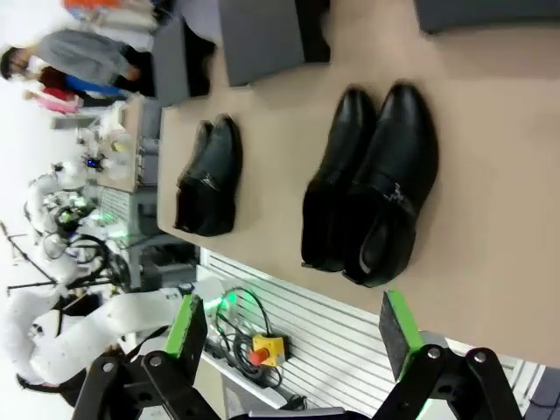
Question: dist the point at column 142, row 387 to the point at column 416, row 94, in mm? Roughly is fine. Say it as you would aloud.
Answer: four hundred fourteen millimetres

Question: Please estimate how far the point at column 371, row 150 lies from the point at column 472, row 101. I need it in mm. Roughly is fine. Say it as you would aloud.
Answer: one hundred fifty-one millimetres

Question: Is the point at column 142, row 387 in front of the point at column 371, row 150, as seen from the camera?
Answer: yes

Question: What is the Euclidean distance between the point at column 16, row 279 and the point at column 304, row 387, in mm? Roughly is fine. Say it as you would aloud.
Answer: four thousand six hundred eighteen millimetres

